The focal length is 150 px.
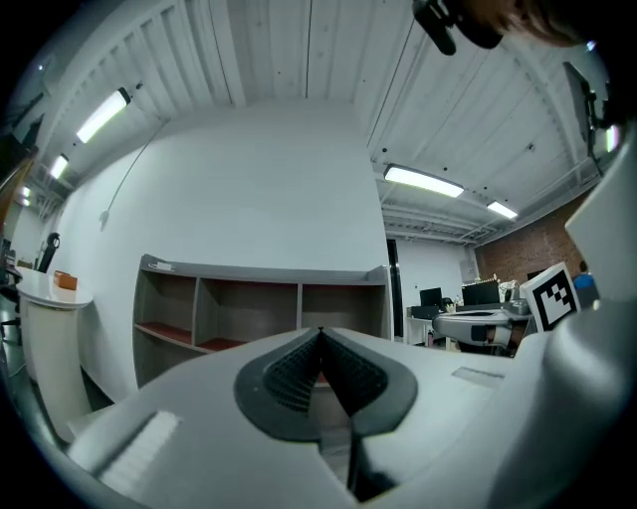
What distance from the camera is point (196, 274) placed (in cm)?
36.5

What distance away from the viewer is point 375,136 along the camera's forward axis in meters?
1.358

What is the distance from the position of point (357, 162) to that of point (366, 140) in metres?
1.111

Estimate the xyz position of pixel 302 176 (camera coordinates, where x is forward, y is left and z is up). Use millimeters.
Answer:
(655, 75, 364)

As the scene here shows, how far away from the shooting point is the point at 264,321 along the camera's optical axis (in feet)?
1.521

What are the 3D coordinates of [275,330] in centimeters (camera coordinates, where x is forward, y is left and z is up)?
(45.7, 14.3, -25.6)

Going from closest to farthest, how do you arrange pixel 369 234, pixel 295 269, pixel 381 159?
pixel 295 269
pixel 369 234
pixel 381 159

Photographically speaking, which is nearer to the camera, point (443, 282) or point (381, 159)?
point (381, 159)

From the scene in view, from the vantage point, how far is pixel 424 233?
10.411 feet

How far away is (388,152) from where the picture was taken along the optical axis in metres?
1.533

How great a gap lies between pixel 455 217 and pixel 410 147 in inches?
87.26

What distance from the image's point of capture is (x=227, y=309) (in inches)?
18.14

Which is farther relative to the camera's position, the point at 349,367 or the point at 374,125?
the point at 374,125

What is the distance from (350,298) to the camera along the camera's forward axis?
508mm

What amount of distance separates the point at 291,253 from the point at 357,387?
0.496 metres

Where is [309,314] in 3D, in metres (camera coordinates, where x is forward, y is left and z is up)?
(0.480, 0.030, -0.204)

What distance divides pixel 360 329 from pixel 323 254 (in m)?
0.297

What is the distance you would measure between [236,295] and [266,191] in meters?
0.450

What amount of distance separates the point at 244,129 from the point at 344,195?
837 millimetres

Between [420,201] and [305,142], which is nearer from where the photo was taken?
[305,142]

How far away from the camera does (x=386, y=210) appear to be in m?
2.428

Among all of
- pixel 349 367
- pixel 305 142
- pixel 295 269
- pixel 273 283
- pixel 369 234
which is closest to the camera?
pixel 349 367

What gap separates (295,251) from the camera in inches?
21.41
